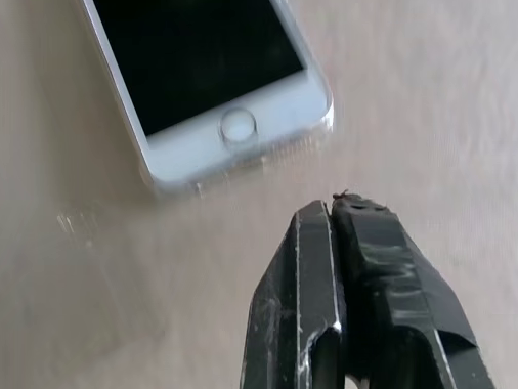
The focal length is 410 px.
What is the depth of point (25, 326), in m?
0.113
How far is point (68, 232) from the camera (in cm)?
11.7
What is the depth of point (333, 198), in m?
0.118
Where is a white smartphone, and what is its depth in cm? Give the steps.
Position in the image: (217, 78)
Edges: (107, 67), (283, 0)
Size in the image = √((283 − 107)² + (67 − 0)²) = 188 px
Real size ≈ 5.6 cm
Distance from the camera = focal length × real size / size in the image = 410 × 5.6 / 188 = 12.2 cm
